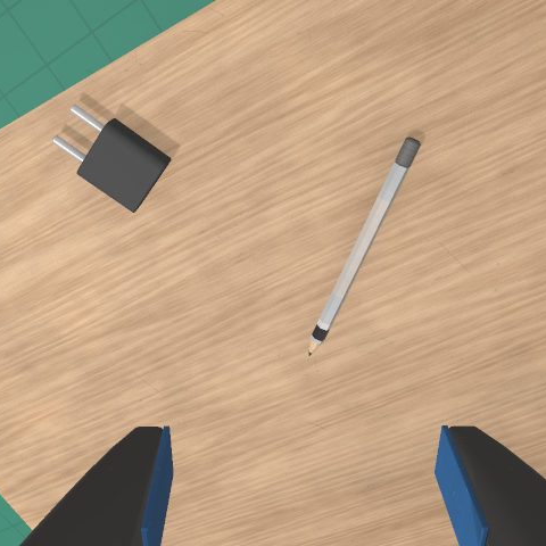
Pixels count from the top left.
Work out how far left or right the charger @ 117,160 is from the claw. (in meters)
About 0.081 meters to the left.
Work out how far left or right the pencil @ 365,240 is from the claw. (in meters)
About 0.043 meters to the right.
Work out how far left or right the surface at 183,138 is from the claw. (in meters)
About 0.050 meters to the left.
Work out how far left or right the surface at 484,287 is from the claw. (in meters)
About 0.109 meters to the right.
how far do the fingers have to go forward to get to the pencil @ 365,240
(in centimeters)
Around 17.5 centimeters forward.
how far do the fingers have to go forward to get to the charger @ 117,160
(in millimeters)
177 millimeters ahead.
